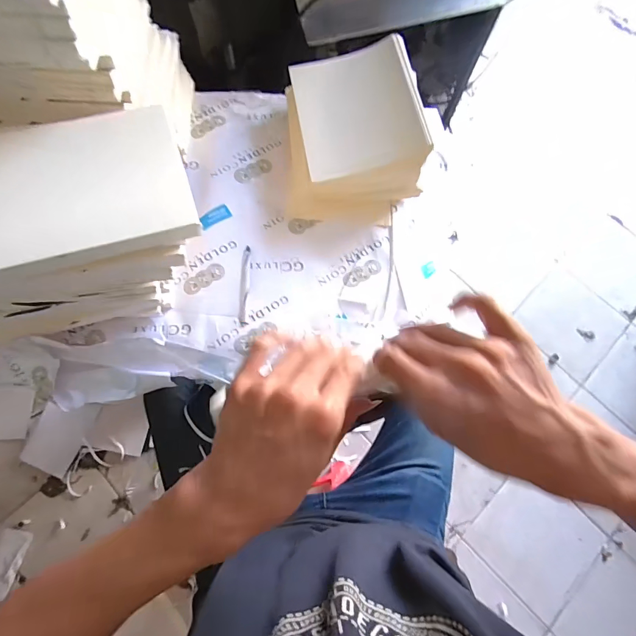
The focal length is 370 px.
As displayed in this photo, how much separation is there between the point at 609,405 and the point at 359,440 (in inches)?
32.88

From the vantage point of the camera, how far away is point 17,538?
100.8 centimetres

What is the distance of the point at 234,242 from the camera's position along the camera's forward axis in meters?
0.574

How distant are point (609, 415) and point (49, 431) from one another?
174.6cm

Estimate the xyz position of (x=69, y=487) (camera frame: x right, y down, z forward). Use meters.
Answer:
(-0.699, 0.478, 1.051)

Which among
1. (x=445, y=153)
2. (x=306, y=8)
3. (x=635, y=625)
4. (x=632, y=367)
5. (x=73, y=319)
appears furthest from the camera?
(x=445, y=153)

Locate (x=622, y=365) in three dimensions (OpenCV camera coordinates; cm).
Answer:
(101.2, 15.7, 124.2)

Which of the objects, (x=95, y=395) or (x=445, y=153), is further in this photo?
(x=445, y=153)

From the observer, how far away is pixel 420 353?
0.247m

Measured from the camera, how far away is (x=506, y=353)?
0.740ft

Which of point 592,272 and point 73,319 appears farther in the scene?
point 592,272

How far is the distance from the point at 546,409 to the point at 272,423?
162 millimetres

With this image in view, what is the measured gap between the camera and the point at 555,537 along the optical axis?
3.510 ft

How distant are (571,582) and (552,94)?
1.920 metres

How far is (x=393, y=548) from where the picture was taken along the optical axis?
1.469ft

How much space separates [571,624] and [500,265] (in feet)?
3.523

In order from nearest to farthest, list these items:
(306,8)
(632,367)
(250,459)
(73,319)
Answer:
(250,459), (73,319), (306,8), (632,367)

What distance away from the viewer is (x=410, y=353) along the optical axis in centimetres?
25.3

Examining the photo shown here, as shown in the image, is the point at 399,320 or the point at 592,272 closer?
the point at 399,320

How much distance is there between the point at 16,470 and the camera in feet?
3.510

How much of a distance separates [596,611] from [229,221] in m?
1.393

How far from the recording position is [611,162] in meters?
1.553

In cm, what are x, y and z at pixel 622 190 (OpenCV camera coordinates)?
(121.8, -50.7, 149.2)
